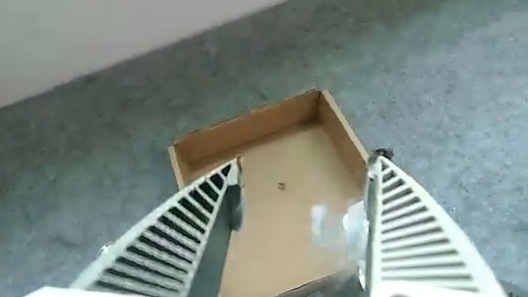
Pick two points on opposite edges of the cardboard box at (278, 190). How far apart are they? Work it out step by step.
True span: about 16.0 cm
Endpoints: (250, 112), (313, 287)
Span in the image = sqrt((313 - 250)^2 + (287 - 112)^2) = 186 px
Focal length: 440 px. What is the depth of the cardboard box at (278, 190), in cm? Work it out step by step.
Depth = focal length * true span / span in the image = 440 * 16.0 / 186 = 37.8 cm
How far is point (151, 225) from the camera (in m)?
0.101
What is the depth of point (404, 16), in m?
0.514
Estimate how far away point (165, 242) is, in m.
0.098
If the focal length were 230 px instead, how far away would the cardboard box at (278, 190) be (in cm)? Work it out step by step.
Depth = focal length * true span / span in the image = 230 * 16.0 / 186 = 19.8 cm
